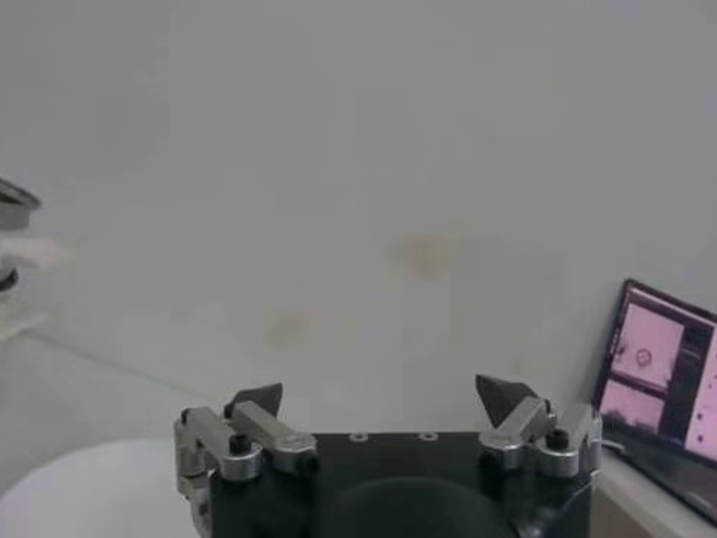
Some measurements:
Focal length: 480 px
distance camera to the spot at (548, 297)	0.745 meters
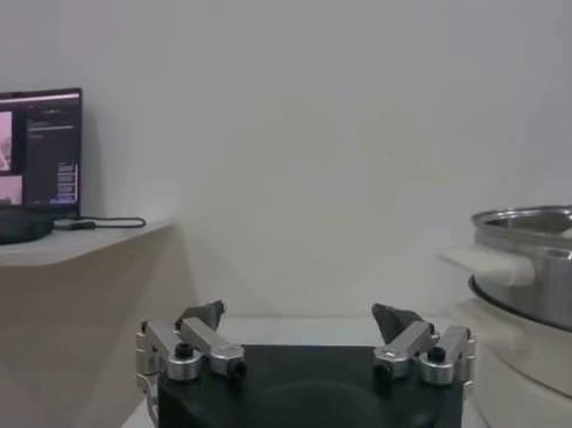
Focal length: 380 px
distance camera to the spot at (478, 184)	0.676 meters
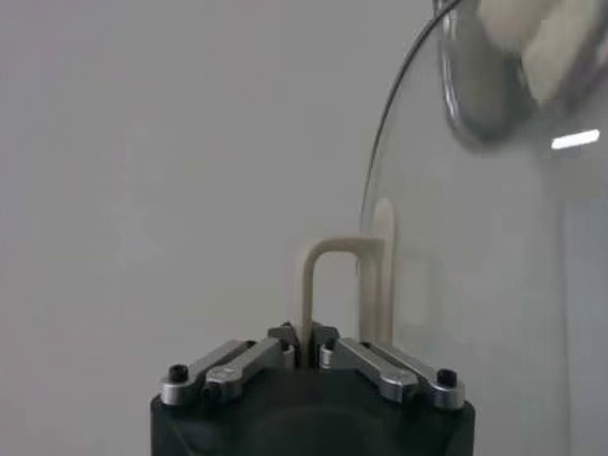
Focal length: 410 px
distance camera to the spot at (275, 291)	0.582 meters
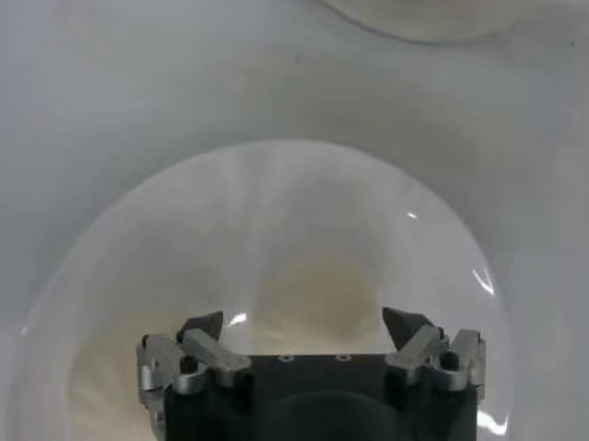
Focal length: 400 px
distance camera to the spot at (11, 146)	0.218 meters
